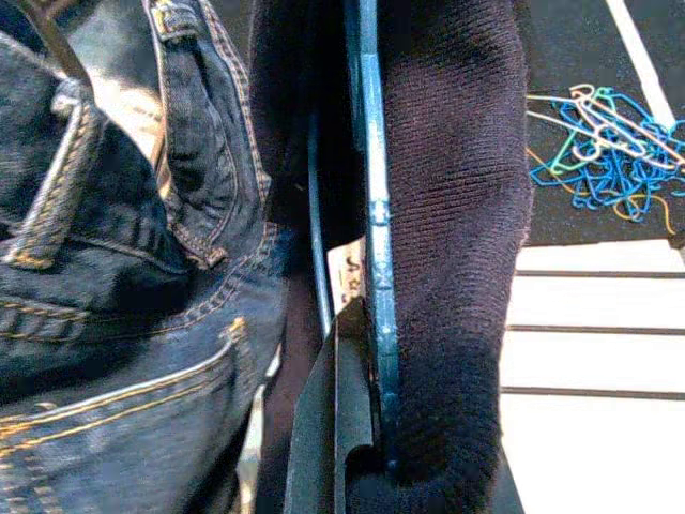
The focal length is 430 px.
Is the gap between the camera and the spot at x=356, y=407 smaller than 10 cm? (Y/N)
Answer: Y
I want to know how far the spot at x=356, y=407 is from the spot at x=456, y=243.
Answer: ~3.5 cm
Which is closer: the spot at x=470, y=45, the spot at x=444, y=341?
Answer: the spot at x=444, y=341
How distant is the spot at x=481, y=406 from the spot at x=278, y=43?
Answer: ~9.9 cm
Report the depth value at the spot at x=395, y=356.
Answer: ~7.3 cm
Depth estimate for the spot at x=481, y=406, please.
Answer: ~6.4 cm
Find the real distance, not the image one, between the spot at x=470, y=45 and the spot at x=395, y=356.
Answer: ~7.2 cm
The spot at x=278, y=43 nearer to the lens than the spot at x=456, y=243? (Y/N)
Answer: N
